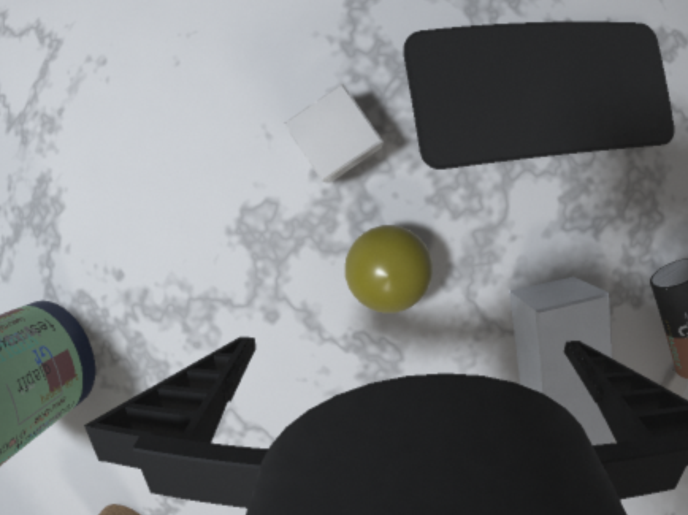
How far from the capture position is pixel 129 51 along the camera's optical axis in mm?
221

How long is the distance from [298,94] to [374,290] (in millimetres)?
105

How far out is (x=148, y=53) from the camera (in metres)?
0.220

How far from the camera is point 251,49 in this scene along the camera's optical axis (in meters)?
0.217

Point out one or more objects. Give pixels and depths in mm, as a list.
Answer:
- phone (535, 91): 203 mm
- ball (389, 268): 188 mm
- block (333, 133): 190 mm

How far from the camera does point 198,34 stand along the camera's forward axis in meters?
0.217

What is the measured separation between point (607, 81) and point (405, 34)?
108 mm

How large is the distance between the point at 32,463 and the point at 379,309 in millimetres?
286

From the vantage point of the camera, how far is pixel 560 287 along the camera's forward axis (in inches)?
8.17

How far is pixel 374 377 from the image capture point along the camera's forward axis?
0.236m

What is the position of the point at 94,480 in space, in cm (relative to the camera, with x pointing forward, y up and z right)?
(26.1, -15.1, -17.5)

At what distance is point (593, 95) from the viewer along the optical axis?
0.657 ft

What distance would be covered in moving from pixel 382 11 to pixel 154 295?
0.191 m

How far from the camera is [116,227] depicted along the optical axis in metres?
0.235

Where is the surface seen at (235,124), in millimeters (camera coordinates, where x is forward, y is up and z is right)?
(223, 67, -55)
